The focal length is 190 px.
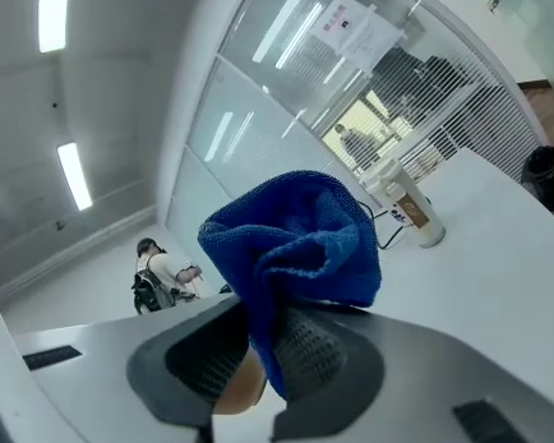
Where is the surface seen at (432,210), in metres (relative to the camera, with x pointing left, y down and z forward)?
(-0.299, -0.015, 0.322)

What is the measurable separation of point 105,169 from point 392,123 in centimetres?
353.5

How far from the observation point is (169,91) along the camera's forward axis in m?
1.633

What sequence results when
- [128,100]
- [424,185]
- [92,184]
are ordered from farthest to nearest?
[92,184] > [128,100] > [424,185]

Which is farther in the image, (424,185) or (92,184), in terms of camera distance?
(92,184)

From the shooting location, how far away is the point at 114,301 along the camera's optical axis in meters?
2.330

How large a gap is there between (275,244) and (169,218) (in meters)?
3.431

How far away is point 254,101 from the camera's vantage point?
126.8cm

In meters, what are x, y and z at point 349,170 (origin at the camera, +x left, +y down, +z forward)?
(-0.468, -0.320, 1.184)

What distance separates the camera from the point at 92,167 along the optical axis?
2.030 m

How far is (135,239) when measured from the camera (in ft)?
9.672

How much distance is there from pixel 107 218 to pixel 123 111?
6.227 feet

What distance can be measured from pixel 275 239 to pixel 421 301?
313 millimetres

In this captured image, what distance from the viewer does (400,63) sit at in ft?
2.423

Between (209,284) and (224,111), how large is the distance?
2.822 metres

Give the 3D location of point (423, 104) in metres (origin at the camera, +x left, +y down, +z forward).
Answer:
(-0.804, -0.601, 0.796)

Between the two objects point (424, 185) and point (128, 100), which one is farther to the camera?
point (128, 100)

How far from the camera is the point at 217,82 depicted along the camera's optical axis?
4.356 feet

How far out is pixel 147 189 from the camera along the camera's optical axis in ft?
9.650

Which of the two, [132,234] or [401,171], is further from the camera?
[132,234]

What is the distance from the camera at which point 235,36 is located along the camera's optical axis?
1043 mm

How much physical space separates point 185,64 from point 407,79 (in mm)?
1849

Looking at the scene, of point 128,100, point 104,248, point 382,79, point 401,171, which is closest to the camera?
point 401,171
